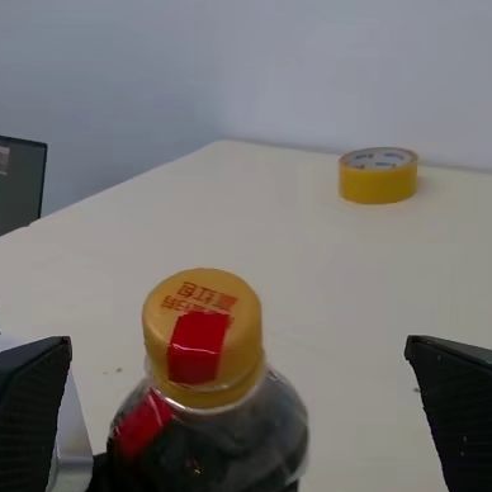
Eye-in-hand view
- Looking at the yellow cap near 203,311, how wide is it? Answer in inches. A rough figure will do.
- Somewhere near 1 in.
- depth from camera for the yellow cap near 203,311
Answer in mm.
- 112 mm or so.
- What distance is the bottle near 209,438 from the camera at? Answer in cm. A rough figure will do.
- The bottle near 209,438 sits about 13 cm away.
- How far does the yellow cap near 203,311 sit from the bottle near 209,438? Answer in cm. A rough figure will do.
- About 4 cm.
